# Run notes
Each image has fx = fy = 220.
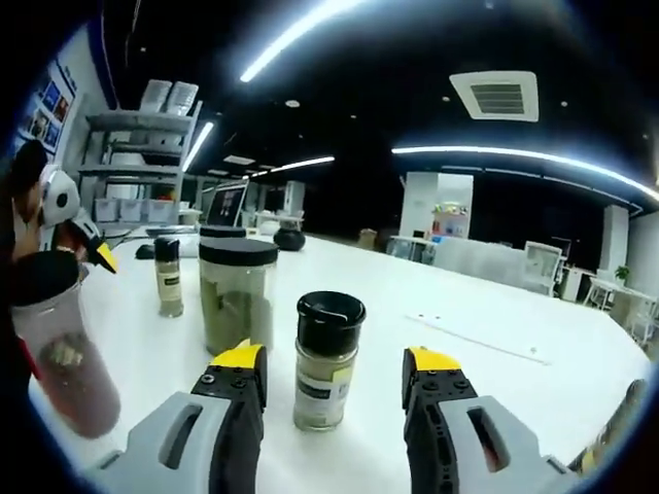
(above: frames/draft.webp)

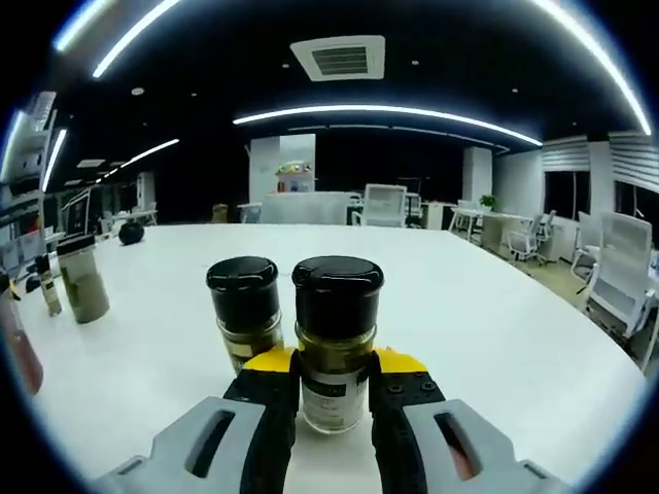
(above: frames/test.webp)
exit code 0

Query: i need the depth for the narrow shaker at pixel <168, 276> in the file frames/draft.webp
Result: 0.23 m
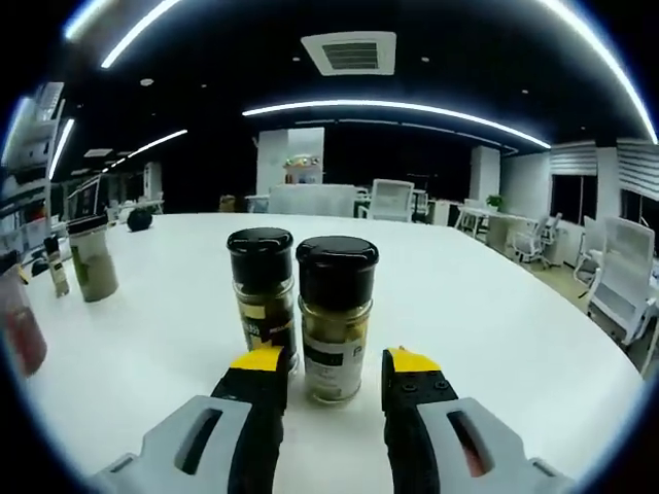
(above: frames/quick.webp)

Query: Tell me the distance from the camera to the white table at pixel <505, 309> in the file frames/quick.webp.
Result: 0.23 m
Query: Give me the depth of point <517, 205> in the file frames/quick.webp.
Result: 3.83 m
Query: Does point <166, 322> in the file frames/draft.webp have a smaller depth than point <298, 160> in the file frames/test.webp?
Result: yes
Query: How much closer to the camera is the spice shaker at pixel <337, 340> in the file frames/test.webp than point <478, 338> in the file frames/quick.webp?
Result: 0.10 m
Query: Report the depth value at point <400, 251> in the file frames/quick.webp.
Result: 0.49 m
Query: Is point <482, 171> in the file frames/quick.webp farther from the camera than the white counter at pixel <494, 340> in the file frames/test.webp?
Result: yes
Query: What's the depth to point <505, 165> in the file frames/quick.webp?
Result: 4.17 m
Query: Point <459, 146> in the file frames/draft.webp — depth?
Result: 2.99 m
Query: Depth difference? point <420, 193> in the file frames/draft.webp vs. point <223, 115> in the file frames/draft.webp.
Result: 1.96 m
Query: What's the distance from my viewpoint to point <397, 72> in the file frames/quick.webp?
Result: 2.06 m
